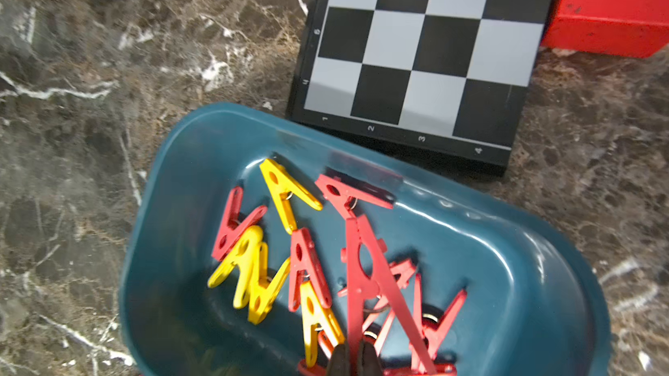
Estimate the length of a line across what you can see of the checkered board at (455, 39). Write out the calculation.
True size ≈ 13.8 cm
Opposite edges: (313, 9), (534, 57)
Apparent size = √((534 − 313)² + (57 − 9)²) = 226 px
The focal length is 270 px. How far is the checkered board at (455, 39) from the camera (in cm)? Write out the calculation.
Distance from the camera = focal length × true size / apparent size = 270 × 13.8 / 226 = 16.5 cm
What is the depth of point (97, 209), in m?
0.275
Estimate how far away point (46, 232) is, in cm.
29.4
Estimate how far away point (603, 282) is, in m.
0.161
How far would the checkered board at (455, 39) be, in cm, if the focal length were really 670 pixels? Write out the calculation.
Distance from the camera = focal length × true size / apparent size = 670 × 13.8 / 226 = 40.9 cm
